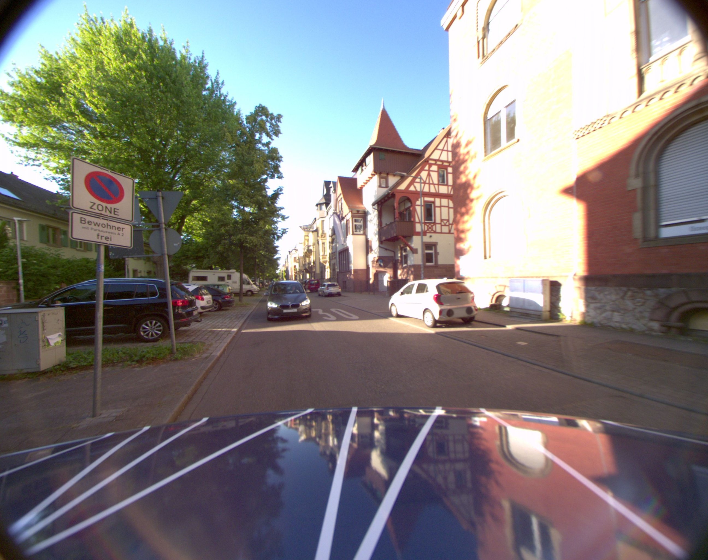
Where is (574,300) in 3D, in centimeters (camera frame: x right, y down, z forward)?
(614, 48, 698)

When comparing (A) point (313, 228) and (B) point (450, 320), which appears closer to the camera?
(B) point (450, 320)

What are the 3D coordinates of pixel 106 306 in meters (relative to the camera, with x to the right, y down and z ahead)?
(-6.23, 0.58, 6.24)

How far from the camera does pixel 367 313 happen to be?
1222cm

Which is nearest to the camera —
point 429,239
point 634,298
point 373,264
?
point 634,298

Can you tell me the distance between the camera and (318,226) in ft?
145

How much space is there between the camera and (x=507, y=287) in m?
9.23

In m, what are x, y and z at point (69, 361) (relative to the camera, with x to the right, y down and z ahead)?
(-5.77, 1.58, 5.03)

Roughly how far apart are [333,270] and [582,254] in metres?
31.6

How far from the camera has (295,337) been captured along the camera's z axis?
746cm

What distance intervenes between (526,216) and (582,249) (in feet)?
7.02

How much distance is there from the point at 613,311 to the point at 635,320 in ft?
1.41

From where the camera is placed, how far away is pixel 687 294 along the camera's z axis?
5031 millimetres

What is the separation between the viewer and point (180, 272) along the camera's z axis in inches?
1468

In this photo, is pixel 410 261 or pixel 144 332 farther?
pixel 410 261

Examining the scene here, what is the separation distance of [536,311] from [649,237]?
2975mm

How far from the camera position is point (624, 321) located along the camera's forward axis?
19.5 ft

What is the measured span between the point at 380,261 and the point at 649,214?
19.9 metres

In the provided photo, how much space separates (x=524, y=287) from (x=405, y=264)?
16.5m

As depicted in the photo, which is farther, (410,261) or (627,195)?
(410,261)

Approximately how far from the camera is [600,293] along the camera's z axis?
6376 mm

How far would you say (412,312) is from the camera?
27.7 ft

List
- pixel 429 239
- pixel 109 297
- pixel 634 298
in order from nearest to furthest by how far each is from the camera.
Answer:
pixel 634 298 < pixel 109 297 < pixel 429 239
